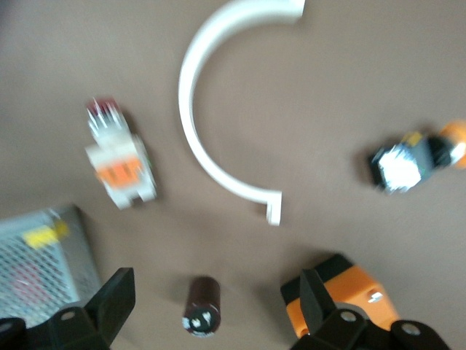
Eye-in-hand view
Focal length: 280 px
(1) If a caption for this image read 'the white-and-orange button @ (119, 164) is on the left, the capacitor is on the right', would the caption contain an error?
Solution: no
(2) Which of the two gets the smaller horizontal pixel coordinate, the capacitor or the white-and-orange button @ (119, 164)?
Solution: the white-and-orange button
